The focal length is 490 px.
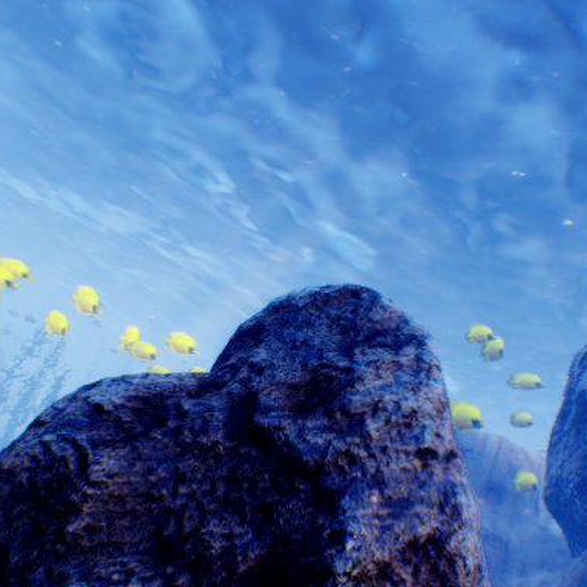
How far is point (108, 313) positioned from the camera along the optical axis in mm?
58843

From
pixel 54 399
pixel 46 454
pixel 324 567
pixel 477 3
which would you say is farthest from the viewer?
pixel 54 399

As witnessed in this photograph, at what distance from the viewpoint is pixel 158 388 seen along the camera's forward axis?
80.3 inches

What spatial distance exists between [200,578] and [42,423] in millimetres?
979

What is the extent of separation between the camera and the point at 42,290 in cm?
6281

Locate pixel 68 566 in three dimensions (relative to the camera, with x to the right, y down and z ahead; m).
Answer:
(-0.73, 0.89, 1.46)

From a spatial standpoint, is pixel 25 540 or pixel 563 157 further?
pixel 563 157

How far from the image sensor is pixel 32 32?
50.3 ft

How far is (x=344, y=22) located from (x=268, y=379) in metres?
10.5

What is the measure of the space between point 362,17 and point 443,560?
10.9 meters

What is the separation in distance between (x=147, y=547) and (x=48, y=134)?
2266 cm

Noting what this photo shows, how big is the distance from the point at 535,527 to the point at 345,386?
8630mm

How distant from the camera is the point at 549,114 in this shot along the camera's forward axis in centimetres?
1077

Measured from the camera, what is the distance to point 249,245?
23.1 meters

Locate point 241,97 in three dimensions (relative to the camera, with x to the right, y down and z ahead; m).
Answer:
(-1.42, -5.10, 14.15)

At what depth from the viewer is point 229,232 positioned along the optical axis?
74.1ft

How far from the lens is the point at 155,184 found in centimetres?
2119

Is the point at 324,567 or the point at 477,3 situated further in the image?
the point at 477,3

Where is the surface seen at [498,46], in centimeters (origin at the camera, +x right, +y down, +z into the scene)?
(379, -443, 997)

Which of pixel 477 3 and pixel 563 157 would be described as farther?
pixel 563 157

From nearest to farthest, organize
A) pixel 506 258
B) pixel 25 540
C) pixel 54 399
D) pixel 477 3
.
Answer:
pixel 25 540 < pixel 477 3 < pixel 506 258 < pixel 54 399

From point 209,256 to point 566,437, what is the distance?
72.3 feet

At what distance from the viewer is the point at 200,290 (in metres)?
33.3
